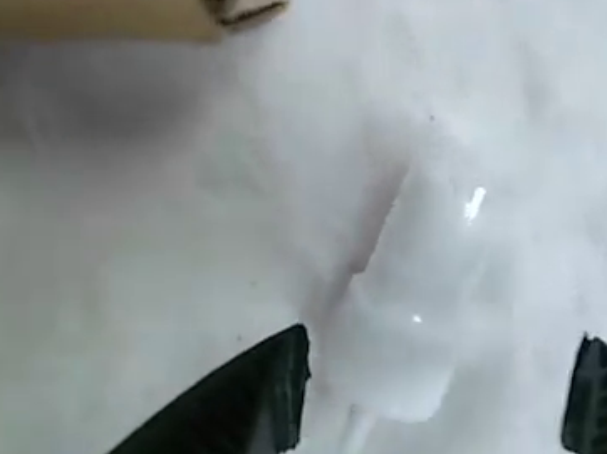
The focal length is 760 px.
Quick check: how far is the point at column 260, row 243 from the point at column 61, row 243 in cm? 3.9 cm.
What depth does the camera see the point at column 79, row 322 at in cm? 15.7 cm.
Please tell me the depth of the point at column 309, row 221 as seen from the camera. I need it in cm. 14.3 cm.
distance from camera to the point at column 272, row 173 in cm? 14.1 cm.
